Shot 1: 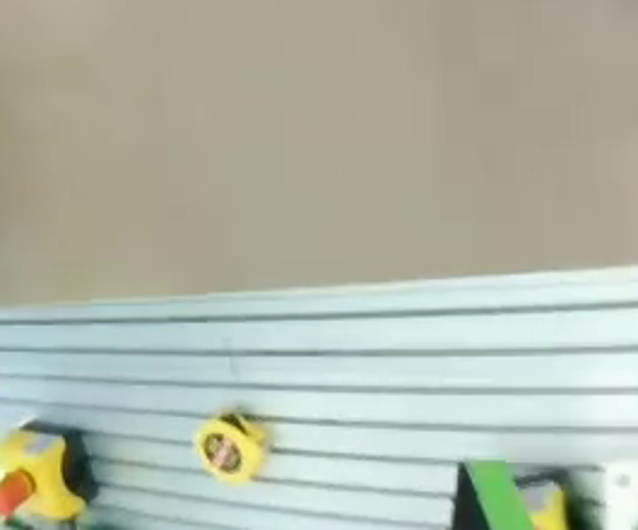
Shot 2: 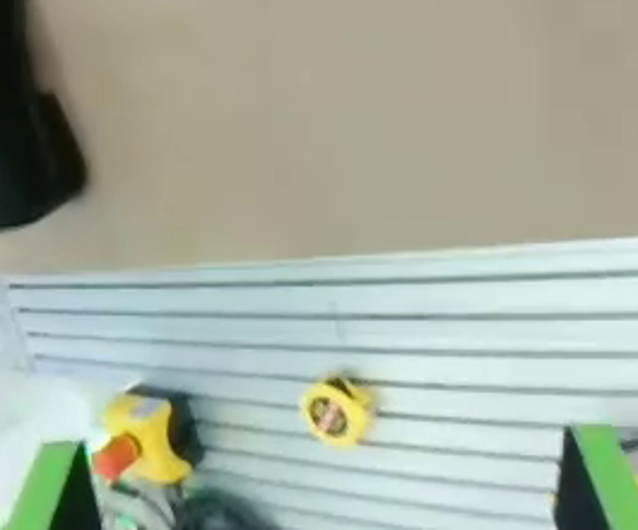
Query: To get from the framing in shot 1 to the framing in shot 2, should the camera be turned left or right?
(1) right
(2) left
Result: (2) left
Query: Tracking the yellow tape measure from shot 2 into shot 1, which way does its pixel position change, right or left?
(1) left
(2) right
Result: (1) left
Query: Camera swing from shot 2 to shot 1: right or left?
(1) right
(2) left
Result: (1) right
